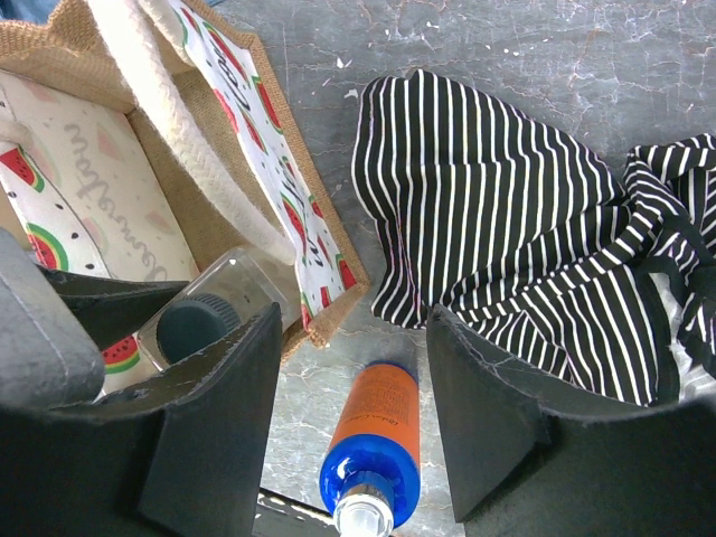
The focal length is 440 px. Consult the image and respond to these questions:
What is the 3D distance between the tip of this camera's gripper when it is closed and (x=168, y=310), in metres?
0.090

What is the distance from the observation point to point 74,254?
0.812 feet

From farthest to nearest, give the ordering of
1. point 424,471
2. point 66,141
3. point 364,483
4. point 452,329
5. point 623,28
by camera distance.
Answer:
point 424,471
point 623,28
point 66,141
point 364,483
point 452,329

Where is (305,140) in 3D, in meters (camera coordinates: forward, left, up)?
(0.350, 0.042, 0.104)

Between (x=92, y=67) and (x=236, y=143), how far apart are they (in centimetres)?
11.7

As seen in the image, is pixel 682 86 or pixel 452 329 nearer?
pixel 452 329

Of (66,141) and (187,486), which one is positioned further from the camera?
(66,141)

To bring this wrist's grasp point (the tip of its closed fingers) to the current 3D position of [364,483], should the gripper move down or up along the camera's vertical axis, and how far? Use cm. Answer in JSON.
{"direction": "down", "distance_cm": 9.2}

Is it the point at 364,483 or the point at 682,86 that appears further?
the point at 682,86

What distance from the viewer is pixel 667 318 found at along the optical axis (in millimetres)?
260

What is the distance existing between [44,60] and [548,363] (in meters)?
0.388

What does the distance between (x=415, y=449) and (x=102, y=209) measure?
0.251 meters

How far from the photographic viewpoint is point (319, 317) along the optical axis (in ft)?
0.756

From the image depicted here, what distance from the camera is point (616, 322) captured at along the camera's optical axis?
26.9 centimetres

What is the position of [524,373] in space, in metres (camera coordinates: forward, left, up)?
(0.089, -0.034, -0.021)

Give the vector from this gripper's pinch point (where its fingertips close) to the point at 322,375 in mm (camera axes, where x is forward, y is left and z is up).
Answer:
(225, 28, -73)

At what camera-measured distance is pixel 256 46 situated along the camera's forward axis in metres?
0.343

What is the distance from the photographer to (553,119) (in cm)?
32.3

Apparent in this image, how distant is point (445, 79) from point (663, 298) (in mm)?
190

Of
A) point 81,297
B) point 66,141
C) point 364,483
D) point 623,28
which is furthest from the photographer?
point 623,28

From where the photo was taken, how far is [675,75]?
1.012 feet

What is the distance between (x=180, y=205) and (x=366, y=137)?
17.3 cm

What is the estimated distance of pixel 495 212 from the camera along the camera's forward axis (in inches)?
11.40

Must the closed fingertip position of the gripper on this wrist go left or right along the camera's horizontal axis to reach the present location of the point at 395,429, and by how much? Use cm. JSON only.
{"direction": "right", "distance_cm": 2.4}

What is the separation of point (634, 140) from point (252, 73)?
0.284 meters

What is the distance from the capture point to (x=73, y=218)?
0.851 ft

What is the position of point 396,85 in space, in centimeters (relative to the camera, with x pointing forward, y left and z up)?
(28.2, -2.5, 12.0)
